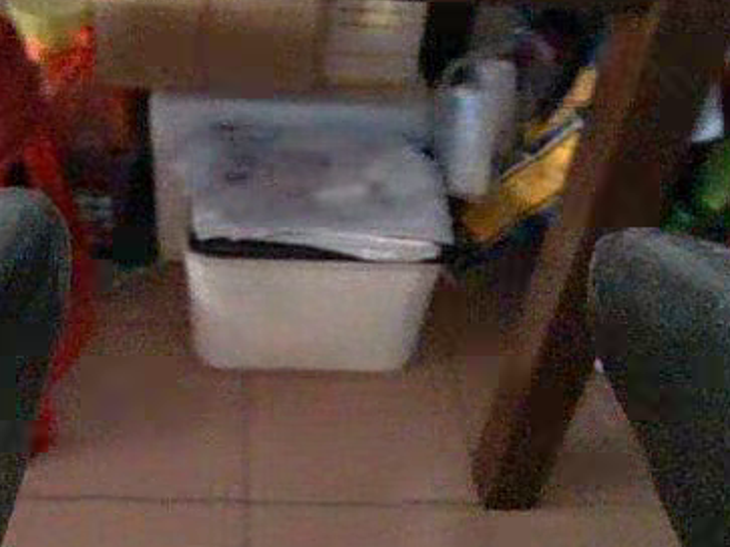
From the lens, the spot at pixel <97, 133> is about 111.5 centimetres away.
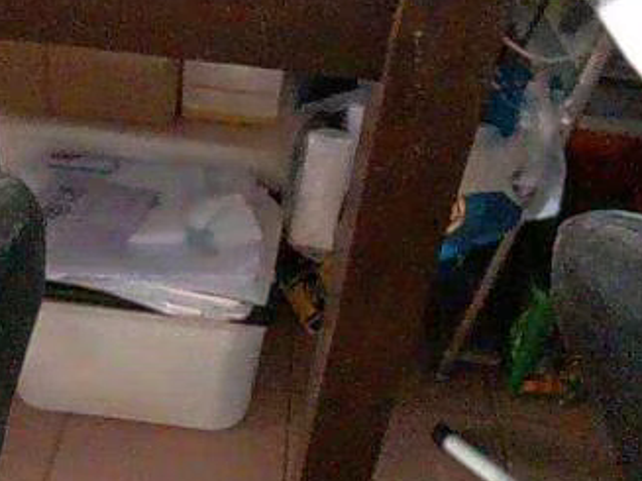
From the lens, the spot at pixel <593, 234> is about 9.9 centimetres away.
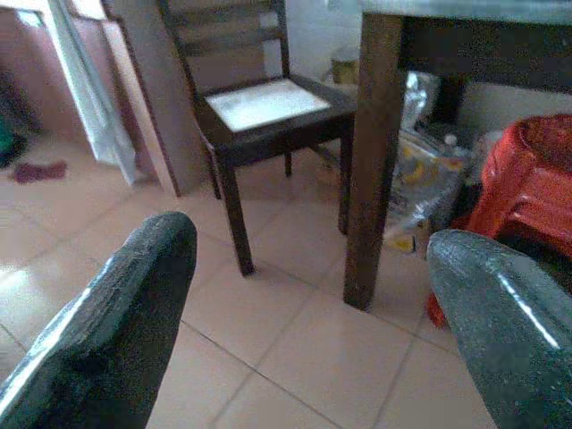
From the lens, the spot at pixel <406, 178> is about 90.4 centimetres away.
